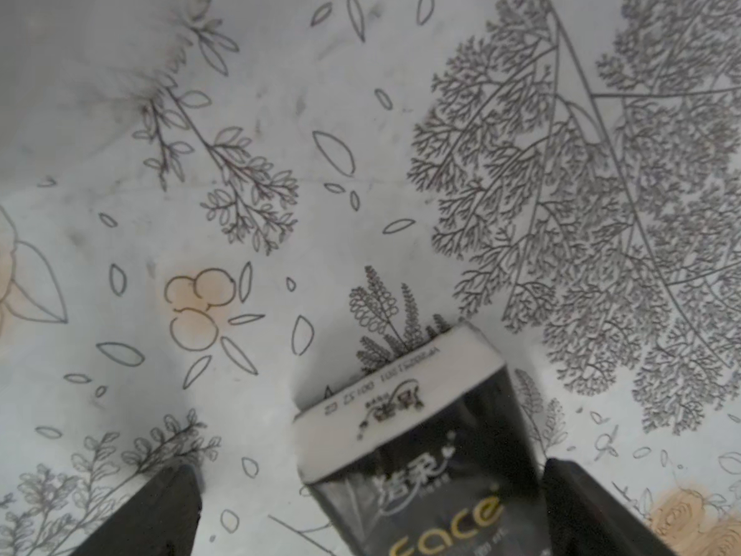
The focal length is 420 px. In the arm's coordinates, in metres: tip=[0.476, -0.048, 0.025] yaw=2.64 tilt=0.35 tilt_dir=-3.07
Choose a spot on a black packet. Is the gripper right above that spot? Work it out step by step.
Black packet: pixel (429, 481)
Going straight down, the gripper lands at: (361, 480)
Offset right in the image ≈ 0.010 m
Offset up in the image ≈ 0.008 m
Image right, in the arm's axes = (cos(yaw), sin(yaw)) = (cos(2.64), sin(2.64)) = (-0.877, 0.481)
Image up, in the arm's axes = (-sin(yaw), cos(yaw)) = (-0.481, -0.877)
Move = offset right × image right + offset up × image up = 0.010 × (-0.877, 0.481) + 0.008 × (-0.481, -0.877) = (-0.013, -0.002) m
Target = tip + move = (0.476, -0.048) + (-0.013, -0.002) = (0.463, -0.050) m
Distance to move = √((-0.013)² + (-0.002)²) = 0.013 m
Lined up (within 0.02 m)? 0.013 < 0.02, so yes
